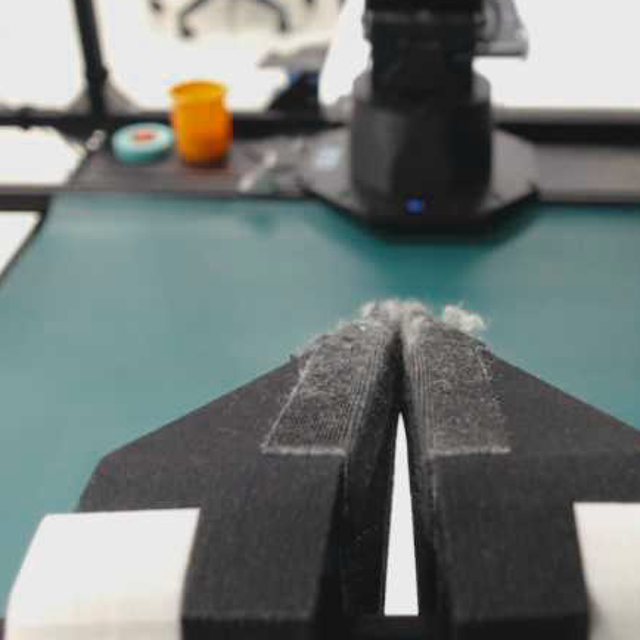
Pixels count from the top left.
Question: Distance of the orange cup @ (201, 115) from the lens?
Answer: Roughly 97.5 cm.

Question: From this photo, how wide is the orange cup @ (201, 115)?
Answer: Roughly 5.8 cm.

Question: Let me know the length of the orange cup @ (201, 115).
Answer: Roughly 9.1 cm.

